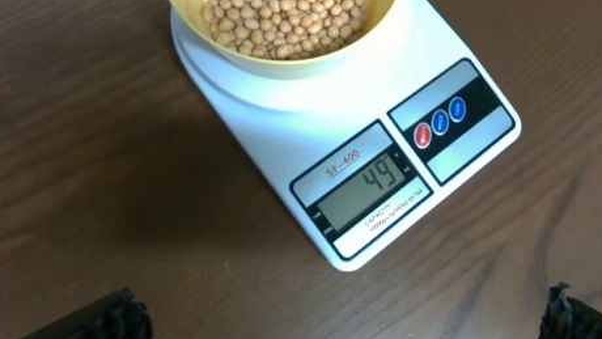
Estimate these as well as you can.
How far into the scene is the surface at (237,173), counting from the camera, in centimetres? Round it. 27 cm.
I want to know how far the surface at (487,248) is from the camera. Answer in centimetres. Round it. It's roughly 25 cm from the lens.
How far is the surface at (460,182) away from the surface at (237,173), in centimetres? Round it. Estimated: 14 cm.
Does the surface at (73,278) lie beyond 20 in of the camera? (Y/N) N
